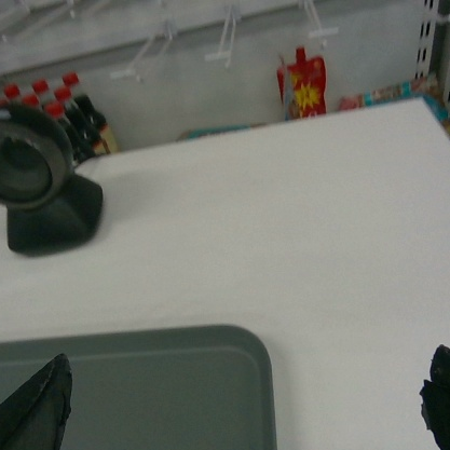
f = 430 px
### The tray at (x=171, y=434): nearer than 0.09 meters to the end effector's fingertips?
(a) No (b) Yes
a

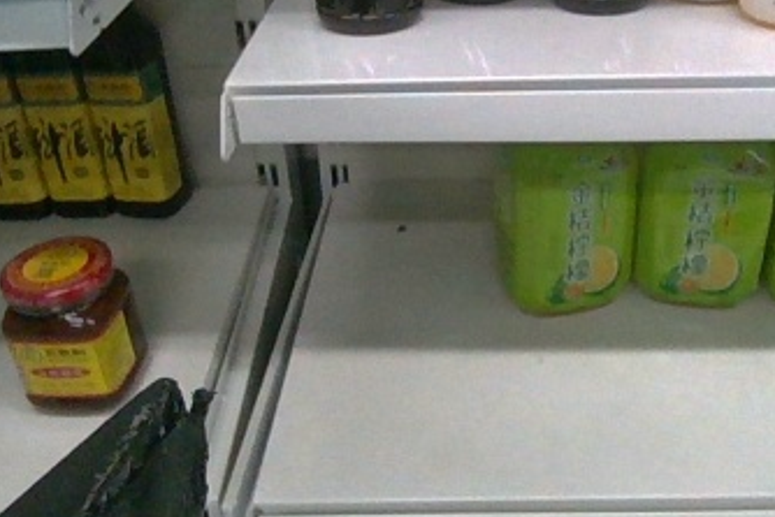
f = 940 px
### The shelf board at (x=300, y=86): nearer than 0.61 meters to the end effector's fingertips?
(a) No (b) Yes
b

